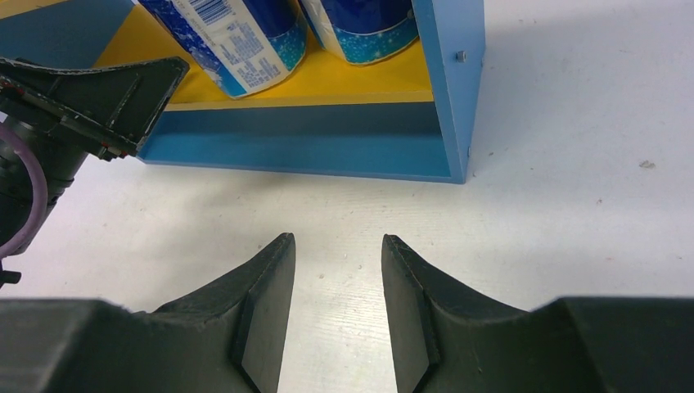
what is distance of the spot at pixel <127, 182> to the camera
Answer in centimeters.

Its depth is about 58.4 cm.

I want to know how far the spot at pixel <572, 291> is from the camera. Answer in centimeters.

Estimated at 29.0 cm.

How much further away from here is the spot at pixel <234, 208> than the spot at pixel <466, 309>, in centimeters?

Roughly 39.9 cm farther from the camera.

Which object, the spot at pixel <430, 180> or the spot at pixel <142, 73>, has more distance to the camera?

The spot at pixel <430, 180>, it's more distant.

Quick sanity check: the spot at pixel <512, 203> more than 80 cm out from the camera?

no

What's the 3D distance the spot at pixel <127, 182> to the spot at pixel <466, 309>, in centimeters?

That's roughly 64.3 cm.

